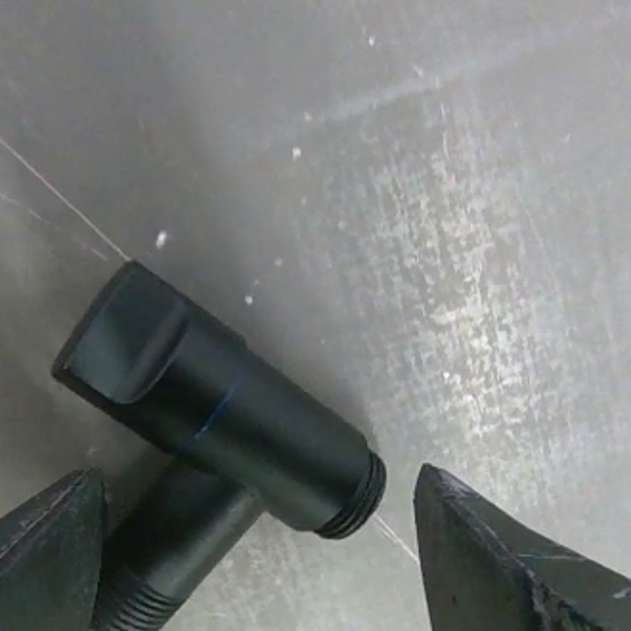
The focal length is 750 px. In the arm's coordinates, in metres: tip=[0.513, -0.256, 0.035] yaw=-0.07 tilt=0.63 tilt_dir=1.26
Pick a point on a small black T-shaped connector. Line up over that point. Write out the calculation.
Small black T-shaped connector: pixel (257, 448)
Going straight down, the gripper lands at: (257, 489)
Error right in the image ≈ -0.002 m
Error up in the image ≈ 0.013 m
Image right, in the arm's axes = (cos(yaw), sin(yaw)) = (cos(-0.07), sin(-0.07)) = (0.998, -0.070)
Image up, in the arm's axes = (-sin(yaw), cos(yaw)) = (0.070, 0.998)
Move = error right * image right + error up * image up = -0.002 * (0.998, -0.070) + 0.013 * (0.070, 0.998) = (-0.001, 0.013) m
New position = tip + move = (0.513, -0.256) + (-0.001, 0.013) = (0.512, -0.243) m
Length of the move = sqrt((-0.001)^2 + 0.013^2) = 0.013 m
Lined up to begin with (within 0.02 m)? 0.013 < 0.02, so yes
